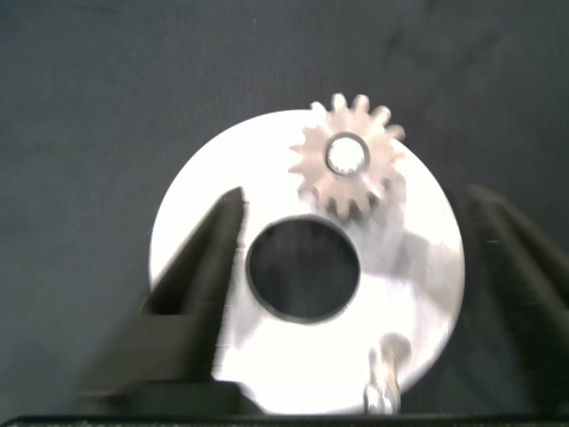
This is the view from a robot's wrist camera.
Distance between the point at x=452, y=240 and the point at x=362, y=256 please
(A) 4 cm
(B) 2 cm
(A)

What depth does the camera see the point at x=21, y=36 at?
(A) 33 cm
(B) 10 cm
(C) 19 cm
(D) 58 cm
(C)

how far away is the point at x=42, y=383 from the camera in this shot
(A) 21 cm
(B) 5 cm
(C) 8 cm
(D) 13 cm
(A)

